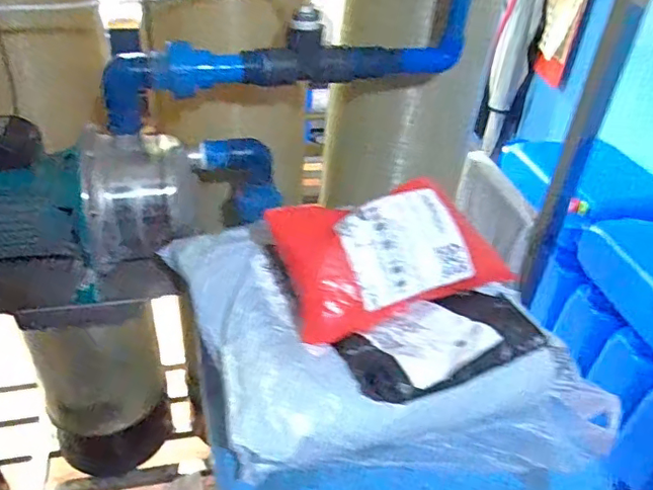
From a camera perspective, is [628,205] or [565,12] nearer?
[628,205]

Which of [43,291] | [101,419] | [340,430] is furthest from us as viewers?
[101,419]

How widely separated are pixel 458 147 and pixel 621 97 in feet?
3.852

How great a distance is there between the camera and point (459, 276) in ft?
1.753

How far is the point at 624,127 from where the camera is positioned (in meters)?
1.917

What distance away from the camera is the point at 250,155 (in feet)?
2.482

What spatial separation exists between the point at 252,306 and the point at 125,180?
24.7cm

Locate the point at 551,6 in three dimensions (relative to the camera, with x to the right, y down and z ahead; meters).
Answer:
(0.973, -1.036, 2.498)

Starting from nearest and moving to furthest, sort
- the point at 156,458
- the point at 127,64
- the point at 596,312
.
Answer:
the point at 127,64 → the point at 156,458 → the point at 596,312

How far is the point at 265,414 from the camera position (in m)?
0.449

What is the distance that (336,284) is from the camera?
49.6cm

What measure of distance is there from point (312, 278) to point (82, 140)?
392 mm

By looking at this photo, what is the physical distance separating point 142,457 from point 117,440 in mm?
77

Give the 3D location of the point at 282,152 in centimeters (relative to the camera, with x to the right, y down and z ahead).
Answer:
(-7.7, -16.3, 99.5)

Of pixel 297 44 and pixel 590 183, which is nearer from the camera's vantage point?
pixel 297 44

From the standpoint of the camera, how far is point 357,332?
496mm

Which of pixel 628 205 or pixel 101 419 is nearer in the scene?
pixel 101 419

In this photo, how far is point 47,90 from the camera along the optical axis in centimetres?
78.6

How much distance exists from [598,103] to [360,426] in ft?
1.964

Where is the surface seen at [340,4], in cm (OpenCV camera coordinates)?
(2.2, -38.1, 89.6)

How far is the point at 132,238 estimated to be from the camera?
70.2cm

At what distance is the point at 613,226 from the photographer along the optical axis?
163.2 centimetres

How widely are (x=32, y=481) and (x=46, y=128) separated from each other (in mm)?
903
